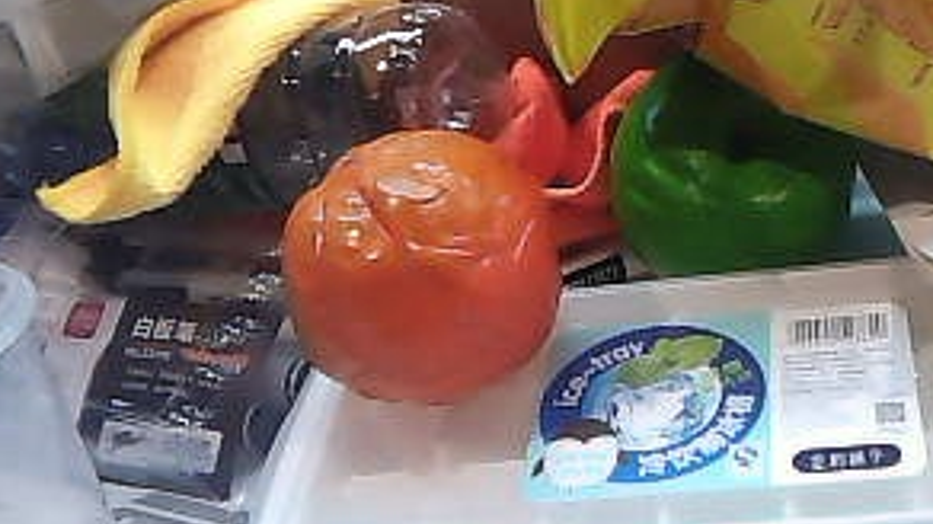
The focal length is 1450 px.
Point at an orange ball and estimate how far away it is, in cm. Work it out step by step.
Position in the image: (423, 266)
Edge pixels: (282, 266), (557, 266)
Apparent span = 557 − 282 = 275 px
Physical span ≈ 7.2 cm
Depth = focal length × physical span ÷ apparent span = 1450 × 7.2 ÷ 275 = 38.0 cm
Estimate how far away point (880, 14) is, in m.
0.402
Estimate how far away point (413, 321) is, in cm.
37.0
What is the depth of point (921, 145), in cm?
41.8
